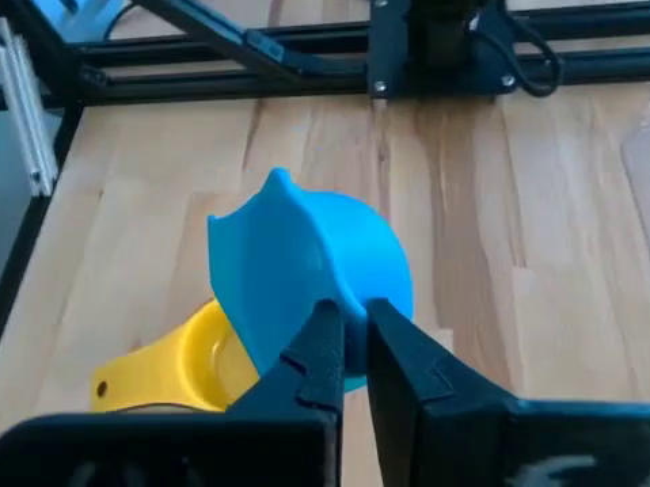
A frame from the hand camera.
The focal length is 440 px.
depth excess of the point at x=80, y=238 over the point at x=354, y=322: 0.289 metres
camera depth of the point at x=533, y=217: 0.343 metres
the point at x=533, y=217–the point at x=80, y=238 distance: 0.383 metres
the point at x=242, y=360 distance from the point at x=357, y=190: 0.169 metres
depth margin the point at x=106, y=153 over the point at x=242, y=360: 0.138 metres
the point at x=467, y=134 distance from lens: 0.382 metres
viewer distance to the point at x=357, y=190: 0.371 metres
